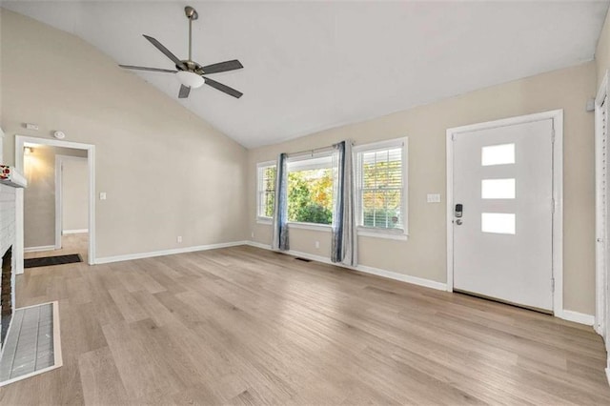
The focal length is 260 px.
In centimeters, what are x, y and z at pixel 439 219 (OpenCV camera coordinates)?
(182, 22, 347)

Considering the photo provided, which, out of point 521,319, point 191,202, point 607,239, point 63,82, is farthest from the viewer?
point 191,202

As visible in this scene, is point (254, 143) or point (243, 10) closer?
point (243, 10)

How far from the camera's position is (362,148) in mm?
4324

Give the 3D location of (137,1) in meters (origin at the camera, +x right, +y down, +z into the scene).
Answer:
(-2.25, -2.71, 3.46)

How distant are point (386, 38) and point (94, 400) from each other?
3.88 meters

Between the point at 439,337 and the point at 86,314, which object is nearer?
the point at 439,337

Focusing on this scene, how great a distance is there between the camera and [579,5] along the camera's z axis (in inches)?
83.4

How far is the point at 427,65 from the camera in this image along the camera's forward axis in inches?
119

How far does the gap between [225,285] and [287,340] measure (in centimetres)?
171

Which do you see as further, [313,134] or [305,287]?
[313,134]

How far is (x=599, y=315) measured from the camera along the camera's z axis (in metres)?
2.30

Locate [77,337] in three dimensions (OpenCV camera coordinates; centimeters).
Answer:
(-193, 115, 219)

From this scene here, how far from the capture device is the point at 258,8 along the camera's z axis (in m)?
2.96

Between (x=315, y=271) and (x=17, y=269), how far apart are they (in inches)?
184

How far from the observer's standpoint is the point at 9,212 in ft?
8.17

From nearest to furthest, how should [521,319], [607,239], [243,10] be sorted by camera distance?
[607,239], [521,319], [243,10]

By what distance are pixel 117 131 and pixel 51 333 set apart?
3925mm

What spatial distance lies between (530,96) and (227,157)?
579 cm

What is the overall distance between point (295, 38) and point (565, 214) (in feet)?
11.6

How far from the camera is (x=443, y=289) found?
339 centimetres

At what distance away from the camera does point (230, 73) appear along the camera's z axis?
4.16m

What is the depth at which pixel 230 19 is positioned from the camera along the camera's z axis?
324cm
